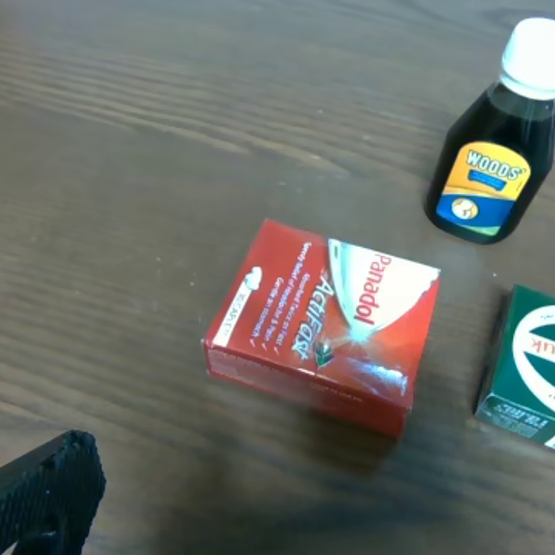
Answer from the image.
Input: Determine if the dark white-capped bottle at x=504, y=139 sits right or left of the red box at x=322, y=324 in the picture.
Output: Right.
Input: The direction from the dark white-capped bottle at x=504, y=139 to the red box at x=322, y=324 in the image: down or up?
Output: Down.
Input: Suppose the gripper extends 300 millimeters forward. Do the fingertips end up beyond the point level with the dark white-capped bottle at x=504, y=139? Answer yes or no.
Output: Yes.
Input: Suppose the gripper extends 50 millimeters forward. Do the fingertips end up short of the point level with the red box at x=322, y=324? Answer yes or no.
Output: Yes.
